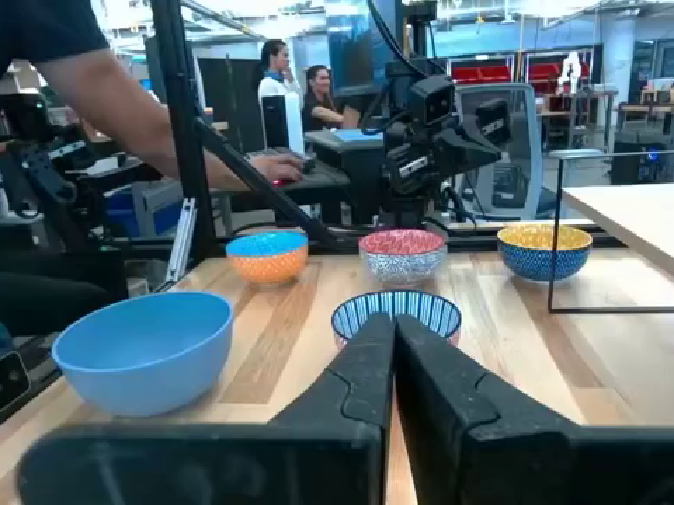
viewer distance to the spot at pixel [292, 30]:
3506 millimeters.
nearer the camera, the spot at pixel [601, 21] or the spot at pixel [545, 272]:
The spot at pixel [545, 272].
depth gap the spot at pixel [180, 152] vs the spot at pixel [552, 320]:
253 millimeters.
